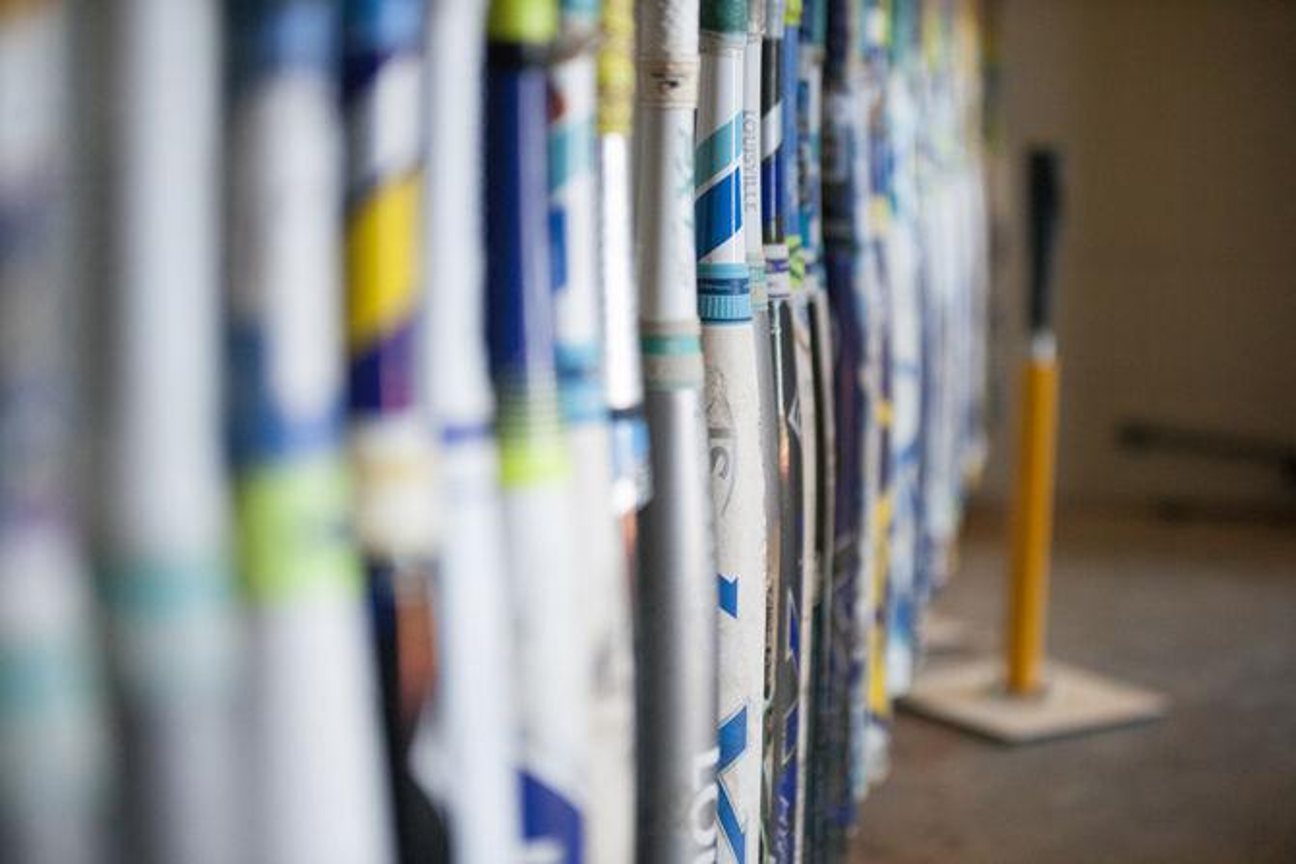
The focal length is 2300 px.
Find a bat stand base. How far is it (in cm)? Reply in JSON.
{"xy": [1033, 712], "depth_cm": 377.6}
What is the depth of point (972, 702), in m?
3.821
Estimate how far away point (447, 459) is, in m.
1.514
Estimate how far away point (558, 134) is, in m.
1.579
